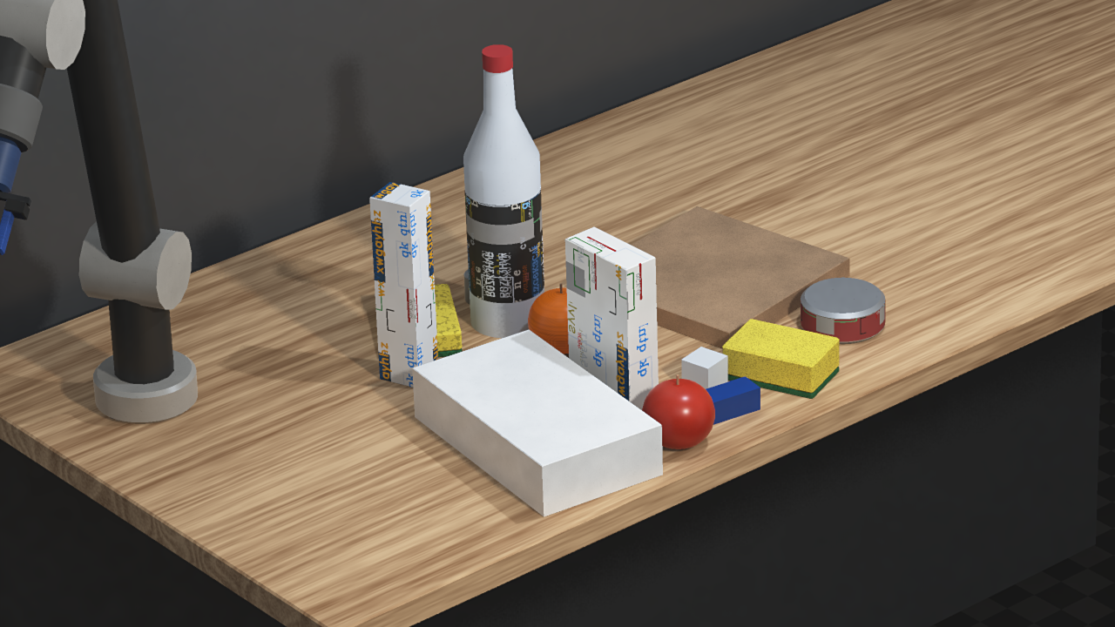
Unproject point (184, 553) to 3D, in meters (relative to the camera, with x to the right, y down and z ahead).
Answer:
(-0.351, 0.226, 4.317)

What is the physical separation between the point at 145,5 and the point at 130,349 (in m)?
0.391

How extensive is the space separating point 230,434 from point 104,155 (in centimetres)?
31.4

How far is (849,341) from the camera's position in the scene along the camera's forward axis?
15.058 feet

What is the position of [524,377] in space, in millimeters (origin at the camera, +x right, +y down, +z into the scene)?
(-32, 62, 4439)

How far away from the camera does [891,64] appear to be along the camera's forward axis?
5.173m

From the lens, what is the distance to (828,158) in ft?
16.290

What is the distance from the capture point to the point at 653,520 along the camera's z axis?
17.816ft

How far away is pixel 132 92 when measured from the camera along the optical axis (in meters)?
4.336

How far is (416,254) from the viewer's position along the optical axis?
14.690 ft

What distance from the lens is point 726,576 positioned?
5.551 metres

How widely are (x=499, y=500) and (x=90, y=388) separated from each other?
47.5 centimetres

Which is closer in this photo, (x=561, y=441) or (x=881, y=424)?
(x=561, y=441)

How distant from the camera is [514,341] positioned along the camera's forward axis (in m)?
4.503

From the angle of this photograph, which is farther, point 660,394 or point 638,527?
point 638,527

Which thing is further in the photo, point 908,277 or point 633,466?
point 908,277

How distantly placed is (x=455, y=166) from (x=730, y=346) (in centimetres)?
60.4
